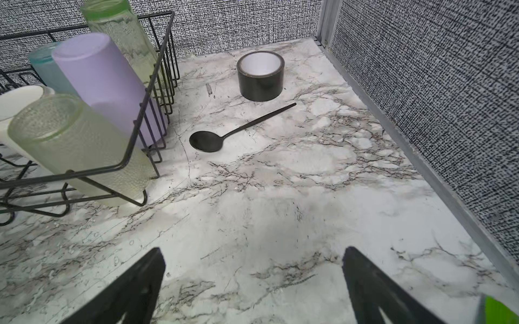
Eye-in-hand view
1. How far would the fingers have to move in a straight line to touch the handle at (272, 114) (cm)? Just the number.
27.4
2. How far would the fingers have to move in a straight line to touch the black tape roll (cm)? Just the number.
30.0
